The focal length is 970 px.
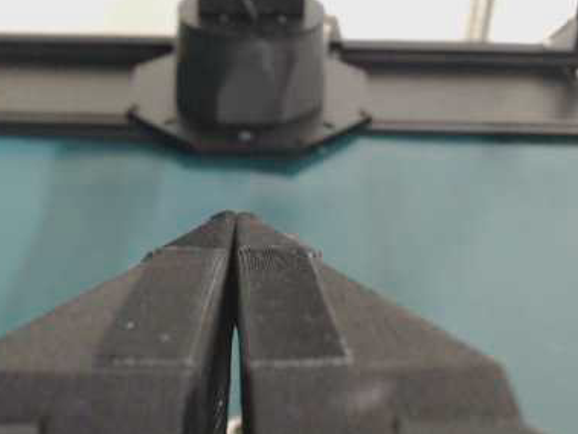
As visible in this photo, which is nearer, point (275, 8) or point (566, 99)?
point (275, 8)

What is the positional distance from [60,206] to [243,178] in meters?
0.137

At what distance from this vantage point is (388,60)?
0.924m

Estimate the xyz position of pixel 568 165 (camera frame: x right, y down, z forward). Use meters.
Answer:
(0.216, -0.040, 0.757)

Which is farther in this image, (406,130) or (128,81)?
(128,81)

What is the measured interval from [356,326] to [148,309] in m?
0.022

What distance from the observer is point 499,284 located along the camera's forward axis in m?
0.620

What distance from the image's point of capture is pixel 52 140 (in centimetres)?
77.9

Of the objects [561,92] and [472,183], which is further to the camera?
[561,92]

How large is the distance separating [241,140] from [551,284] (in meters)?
0.262

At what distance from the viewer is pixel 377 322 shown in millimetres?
99

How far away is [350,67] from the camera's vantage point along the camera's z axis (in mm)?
886

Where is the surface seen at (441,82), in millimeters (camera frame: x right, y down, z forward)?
(139, -122, 889)

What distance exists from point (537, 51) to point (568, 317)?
40.2 cm

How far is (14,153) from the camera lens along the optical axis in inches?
29.89

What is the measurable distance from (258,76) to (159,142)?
0.334ft

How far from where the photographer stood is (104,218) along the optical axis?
26.73 inches

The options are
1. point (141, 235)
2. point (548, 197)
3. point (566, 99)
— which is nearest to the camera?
point (141, 235)

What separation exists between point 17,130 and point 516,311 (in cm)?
42.7

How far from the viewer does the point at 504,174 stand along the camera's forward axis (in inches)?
29.27

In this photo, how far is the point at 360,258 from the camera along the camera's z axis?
0.643 metres

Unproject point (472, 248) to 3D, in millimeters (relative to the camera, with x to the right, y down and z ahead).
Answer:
(122, 21, 655)

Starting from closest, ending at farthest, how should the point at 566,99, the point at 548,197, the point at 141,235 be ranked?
the point at 141,235 → the point at 548,197 → the point at 566,99
